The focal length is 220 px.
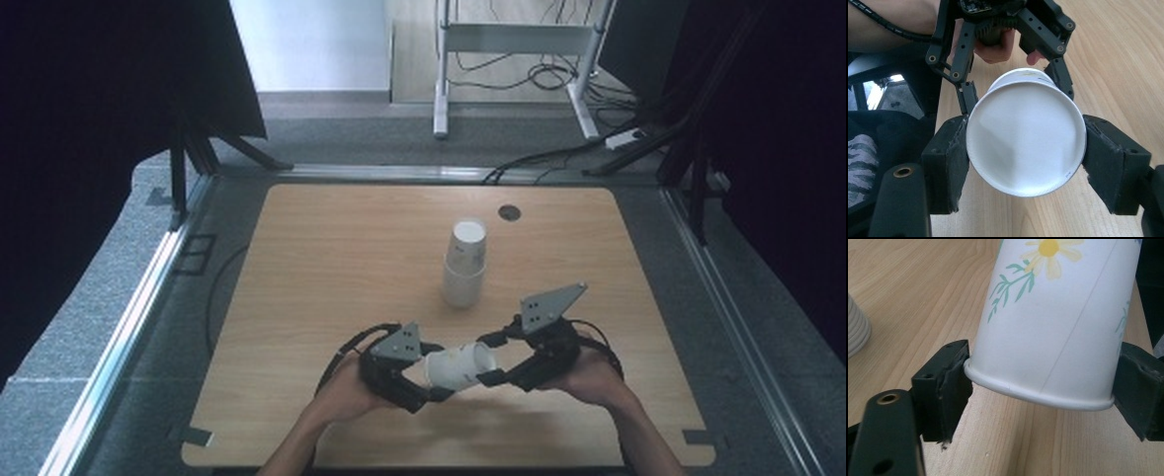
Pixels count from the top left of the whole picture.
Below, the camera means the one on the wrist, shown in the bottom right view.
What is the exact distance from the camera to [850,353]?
0.20 m

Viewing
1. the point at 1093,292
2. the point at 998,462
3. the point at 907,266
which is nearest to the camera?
the point at 1093,292

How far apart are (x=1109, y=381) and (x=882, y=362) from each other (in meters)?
0.19

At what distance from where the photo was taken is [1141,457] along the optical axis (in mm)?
144

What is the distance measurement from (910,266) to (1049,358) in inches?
11.20

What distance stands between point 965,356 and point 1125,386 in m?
0.07

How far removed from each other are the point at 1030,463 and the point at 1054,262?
0.13 m

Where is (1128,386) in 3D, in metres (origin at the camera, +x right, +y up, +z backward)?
(0.047, -0.011, -0.078)

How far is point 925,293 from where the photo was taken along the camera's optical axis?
25.3cm

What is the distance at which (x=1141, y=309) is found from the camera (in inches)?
9.37

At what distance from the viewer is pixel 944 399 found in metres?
0.07

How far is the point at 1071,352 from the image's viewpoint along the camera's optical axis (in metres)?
0.07

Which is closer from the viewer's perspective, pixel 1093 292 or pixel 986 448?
pixel 1093 292

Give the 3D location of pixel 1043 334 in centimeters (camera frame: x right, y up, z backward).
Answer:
(1.2, 0.7, -6.6)

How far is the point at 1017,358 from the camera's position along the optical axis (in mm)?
69

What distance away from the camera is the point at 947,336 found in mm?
214

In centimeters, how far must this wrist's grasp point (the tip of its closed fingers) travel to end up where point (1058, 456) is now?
7.8

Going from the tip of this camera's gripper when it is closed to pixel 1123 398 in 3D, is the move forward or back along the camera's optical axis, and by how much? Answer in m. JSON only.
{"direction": "back", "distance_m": 0.030}

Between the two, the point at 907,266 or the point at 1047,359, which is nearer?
the point at 1047,359

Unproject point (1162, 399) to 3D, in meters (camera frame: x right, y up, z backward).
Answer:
(0.050, -0.014, -0.064)

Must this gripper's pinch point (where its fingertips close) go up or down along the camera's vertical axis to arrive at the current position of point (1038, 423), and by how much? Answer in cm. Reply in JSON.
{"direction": "down", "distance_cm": 4.8}

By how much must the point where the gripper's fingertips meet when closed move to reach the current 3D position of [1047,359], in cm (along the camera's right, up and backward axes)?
(-0.7, 0.2, 4.4)

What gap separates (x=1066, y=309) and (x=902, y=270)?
280 mm

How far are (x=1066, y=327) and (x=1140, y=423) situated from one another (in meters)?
0.04

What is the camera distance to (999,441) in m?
0.15

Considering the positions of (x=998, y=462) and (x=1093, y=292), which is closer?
(x=1093, y=292)

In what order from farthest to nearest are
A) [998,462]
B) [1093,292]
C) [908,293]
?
[908,293] → [998,462] → [1093,292]
